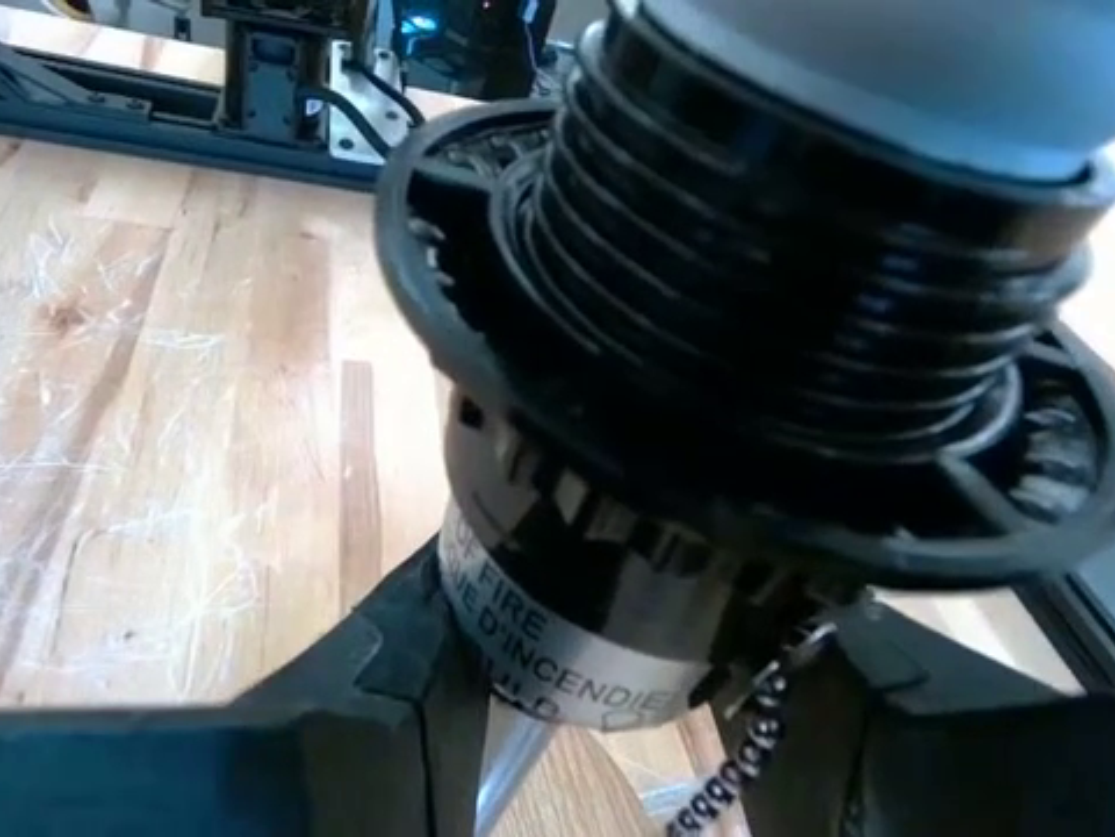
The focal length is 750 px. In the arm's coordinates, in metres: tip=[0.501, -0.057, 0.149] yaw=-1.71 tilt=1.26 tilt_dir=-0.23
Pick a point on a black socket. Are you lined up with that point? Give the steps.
Black socket: at (746, 398)
Spot straight below the gripper: below the image
Gap right in the image ≈ -0.006 m
Gap up in the image ≈ -0.027 m (measured parallel to the ground, though from here the point appears above the landing spot)
Image right, in the arm's axes = (cos(yaw), sin(yaw)) = (cos(-1.71), sin(-1.71)) = (-0.139, -0.990)
Image up, in the arm's axes = (-sin(yaw), cos(yaw)) = (0.990, -0.139)
Move = gap right * image right + gap up * image up = -0.006 * (-0.139, -0.990) + (-0.027) * (0.990, -0.139) = (-0.026, 0.010) m
Goal = tip + move = (0.501, -0.057) + (-0.026, 0.010) = (0.475, -0.047) m
Length of the move = sqrt((-0.026)^2 + 0.010^2) = 0.028 m
Lined up (within 0.02 m)? 0.028 >= 0.02, so no
